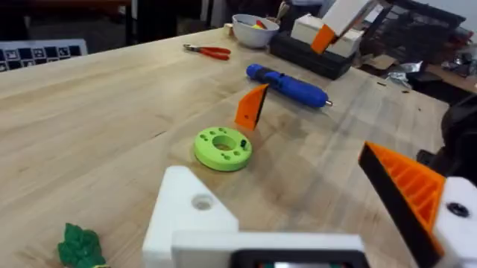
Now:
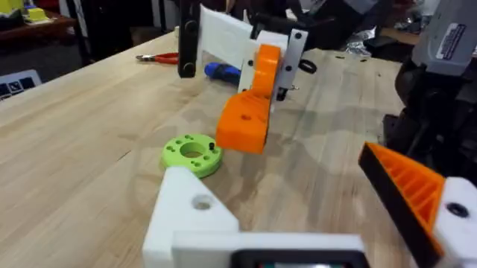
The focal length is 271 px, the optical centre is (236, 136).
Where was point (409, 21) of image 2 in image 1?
[458, 62]
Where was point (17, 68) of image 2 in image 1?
[67, 35]
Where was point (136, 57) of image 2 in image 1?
[184, 45]
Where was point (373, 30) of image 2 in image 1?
[418, 64]
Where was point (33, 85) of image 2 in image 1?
[80, 54]
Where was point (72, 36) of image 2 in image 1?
[122, 15]
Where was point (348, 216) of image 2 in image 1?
[367, 241]
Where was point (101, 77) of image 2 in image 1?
[148, 57]
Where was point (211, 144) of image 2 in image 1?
[243, 141]
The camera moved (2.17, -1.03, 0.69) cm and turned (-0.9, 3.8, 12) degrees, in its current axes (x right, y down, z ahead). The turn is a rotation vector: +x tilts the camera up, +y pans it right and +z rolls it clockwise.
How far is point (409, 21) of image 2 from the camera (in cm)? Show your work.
Match in image 1: (458, 62)
Lens distortion: small
With the camera's turn undone = (458, 62) rotated by (0.9, -3.8, -12) degrees = (411, 20)
Disparity in x = 411 - 409 = 2 px, too small to triangulate
Estimated depth ≈ 168.5 cm
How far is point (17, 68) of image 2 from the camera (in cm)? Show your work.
Match in image 1: (67, 35)
Lens distortion: small
With the camera's turn undone = (67, 35) rotated by (0.9, -3.8, -12) degrees = (21, 67)
Disparity in x = 21 - 17 = 4 px, too small to triangulate
Estimated depth ≈ 266.5 cm
